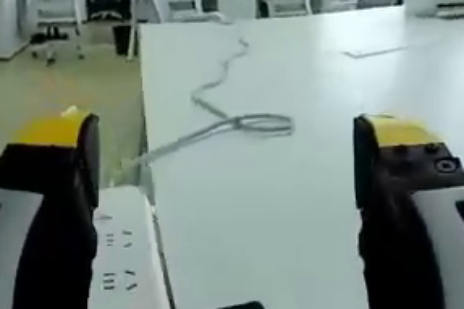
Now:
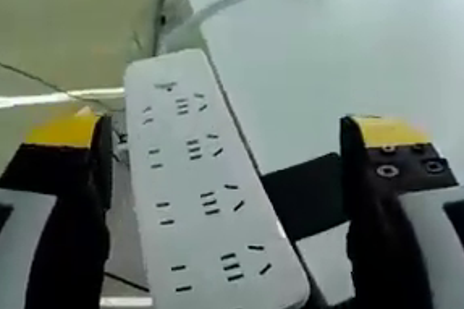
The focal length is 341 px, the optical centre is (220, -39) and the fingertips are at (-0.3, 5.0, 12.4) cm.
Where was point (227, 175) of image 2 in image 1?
out of view
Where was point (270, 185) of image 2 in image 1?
out of view
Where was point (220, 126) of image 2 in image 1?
[139, 266]
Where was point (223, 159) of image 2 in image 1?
[134, 293]
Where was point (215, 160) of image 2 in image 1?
[126, 293]
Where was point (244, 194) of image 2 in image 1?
out of view
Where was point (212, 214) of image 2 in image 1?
out of view
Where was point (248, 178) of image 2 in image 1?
out of view
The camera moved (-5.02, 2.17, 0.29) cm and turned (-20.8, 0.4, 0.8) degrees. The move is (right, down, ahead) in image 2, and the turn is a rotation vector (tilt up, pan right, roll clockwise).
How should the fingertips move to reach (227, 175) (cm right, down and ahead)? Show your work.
Same point in image 1: out of view, so can't triangulate
Estimated depth ≈ 16.6 cm
Right of the camera ≈ 0.4 cm
Down from the camera ≈ 12.1 cm
Offset = (right, down, depth) - fingertips = (0.4, 12.1, 16.6) - (-0.3, 5.0, 12.4) = (0.7, 7.1, 4.2) cm
If I closed now, would that point be between the fingertips? no
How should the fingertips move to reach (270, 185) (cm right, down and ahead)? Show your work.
Same point in image 1: out of view, so can't triangulate
Estimated depth ≈ 17.0 cm
Right of the camera ≈ 3.0 cm
Down from the camera ≈ 13.3 cm
Offset = (right, down, depth) - fingertips = (3.0, 13.3, 17.0) - (-0.3, 5.0, 12.4) = (3.3, 8.3, 4.6) cm
If I closed now, would that point be between the fingertips? no
